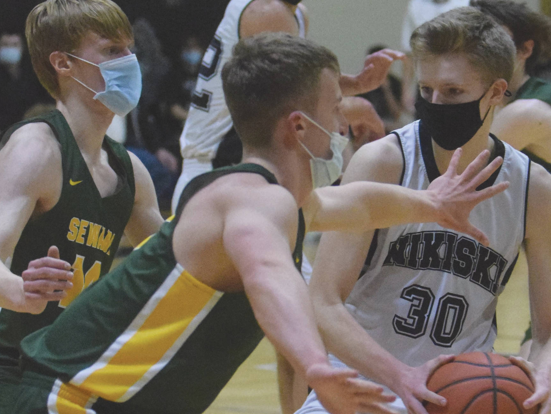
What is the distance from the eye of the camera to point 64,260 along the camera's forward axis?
18.7ft

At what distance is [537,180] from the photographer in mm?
5883

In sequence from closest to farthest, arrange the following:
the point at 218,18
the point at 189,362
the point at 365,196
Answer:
the point at 189,362, the point at 365,196, the point at 218,18

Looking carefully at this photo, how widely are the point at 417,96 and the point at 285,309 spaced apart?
276 centimetres

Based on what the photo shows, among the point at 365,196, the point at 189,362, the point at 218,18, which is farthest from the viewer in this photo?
the point at 218,18

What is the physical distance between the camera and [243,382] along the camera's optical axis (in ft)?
33.8

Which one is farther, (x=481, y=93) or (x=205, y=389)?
(x=481, y=93)

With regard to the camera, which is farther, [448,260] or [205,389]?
[448,260]

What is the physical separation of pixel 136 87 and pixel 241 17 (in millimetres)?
3068

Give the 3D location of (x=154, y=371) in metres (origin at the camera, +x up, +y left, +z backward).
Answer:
(-0.42, 0.31, -4.40)

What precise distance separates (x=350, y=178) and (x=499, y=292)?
0.68 m

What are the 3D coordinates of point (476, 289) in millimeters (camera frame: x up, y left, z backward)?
(-280, -681, -5879)

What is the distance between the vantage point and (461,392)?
493 cm

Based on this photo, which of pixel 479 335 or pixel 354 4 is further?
pixel 354 4

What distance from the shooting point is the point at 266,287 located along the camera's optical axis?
12.2 ft

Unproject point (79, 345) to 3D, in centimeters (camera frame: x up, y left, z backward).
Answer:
(-36, 50, -446)

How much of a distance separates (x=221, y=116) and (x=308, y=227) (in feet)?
15.5

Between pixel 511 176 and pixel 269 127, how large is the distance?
165 cm

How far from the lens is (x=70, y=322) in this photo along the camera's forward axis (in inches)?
178

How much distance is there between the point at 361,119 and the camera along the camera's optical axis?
25.1 feet

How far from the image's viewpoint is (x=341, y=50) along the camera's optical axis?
26.0m

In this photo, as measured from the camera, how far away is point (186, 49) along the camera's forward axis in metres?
23.7

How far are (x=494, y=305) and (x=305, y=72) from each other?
1.90 m
